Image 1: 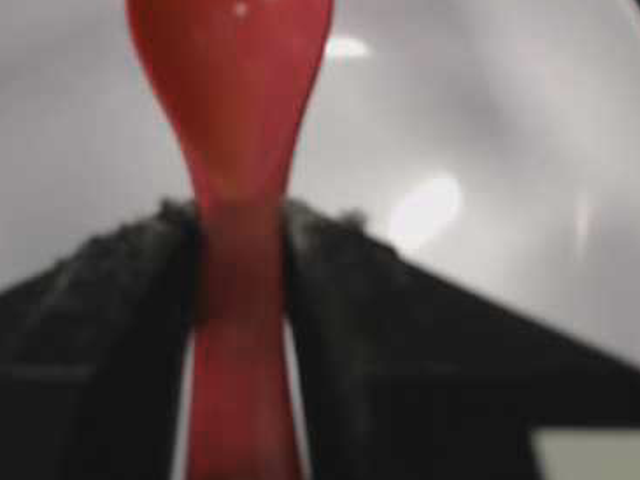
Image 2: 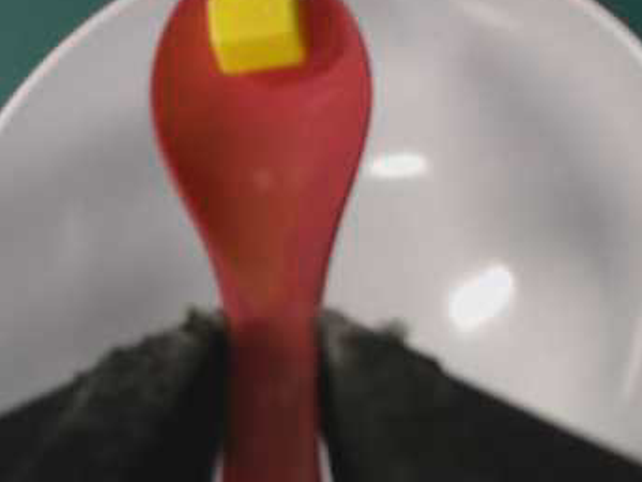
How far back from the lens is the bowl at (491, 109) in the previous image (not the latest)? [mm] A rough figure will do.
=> Approx. 258 millimeters.
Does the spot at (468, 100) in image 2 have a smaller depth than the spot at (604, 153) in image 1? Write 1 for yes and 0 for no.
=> 0
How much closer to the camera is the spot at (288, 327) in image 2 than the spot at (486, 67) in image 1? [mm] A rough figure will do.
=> 90 millimeters.
